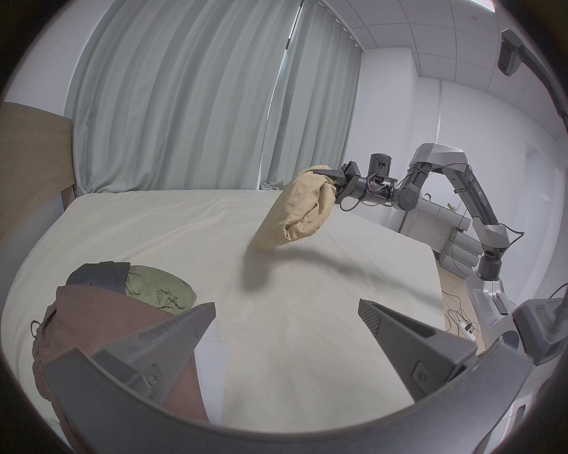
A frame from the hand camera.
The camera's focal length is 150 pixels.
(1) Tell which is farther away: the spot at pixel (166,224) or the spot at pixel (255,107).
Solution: the spot at pixel (255,107)
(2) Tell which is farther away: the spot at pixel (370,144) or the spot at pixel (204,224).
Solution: the spot at pixel (370,144)
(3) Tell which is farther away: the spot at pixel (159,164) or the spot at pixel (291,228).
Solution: the spot at pixel (159,164)
